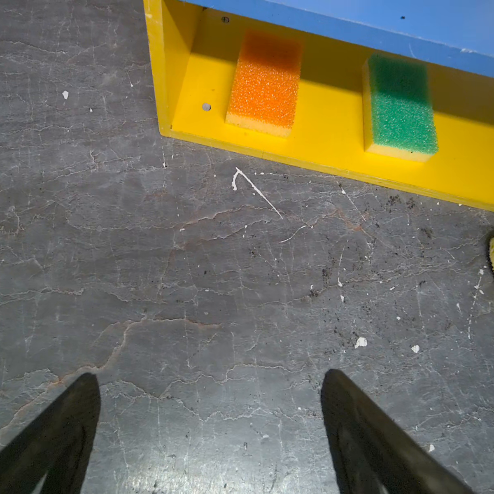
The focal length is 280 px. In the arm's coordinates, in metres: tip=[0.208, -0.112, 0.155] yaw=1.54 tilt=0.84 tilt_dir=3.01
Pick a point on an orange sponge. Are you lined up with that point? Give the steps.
Orange sponge: pixel (263, 101)
Spot straight below the gripper: (189, 367)
Gap right in the picture ≈ 0.067 m
Gap up in the picture ≈ 0.233 m
Picture right, in the arm's axes = (cos(yaw), sin(yaw)) = (cos(1.54), sin(1.54)) = (0.031, 1.000)
Picture up, in the arm's axes = (-sin(yaw), cos(yaw)) = (-1.000, 0.031)
Move = gap right × picture right + gap up × picture up = 0.067 × (0.031, 1.000) + 0.233 × (-1.000, 0.031) = (-0.231, 0.074) m
Target = tip + move = (0.208, -0.112) + (-0.231, 0.074) = (-0.023, -0.038) m
Length of the move = √((-0.231)² + 0.074²) = 0.243 m
Lined up (within 0.02 m)? 0.243 ≥ 0.02, so no
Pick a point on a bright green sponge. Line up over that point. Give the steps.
Bright green sponge: pixel (400, 134)
Spot straight below the gripper: (189, 367)
Gap right in the picture ≈ 0.211 m
Gap up in the picture ≈ 0.206 m
Picture right, in the arm's axes = (cos(yaw), sin(yaw)) = (cos(1.54), sin(1.54)) = (0.031, 1.000)
Picture up, in the arm's axes = (-sin(yaw), cos(yaw)) = (-1.000, 0.031)
Move = gap right × picture right + gap up × picture up = 0.211 × (0.031, 1.000) + 0.206 × (-1.000, 0.031) = (-0.199, 0.217) m
Target = tip + move = (0.208, -0.112) + (-0.199, 0.217) = (0.009, 0.105) m
Length of the move = √((-0.199)² + 0.217²) = 0.294 m
Lined up already (within 0.02 m)? 0.294 ≥ 0.02, so no
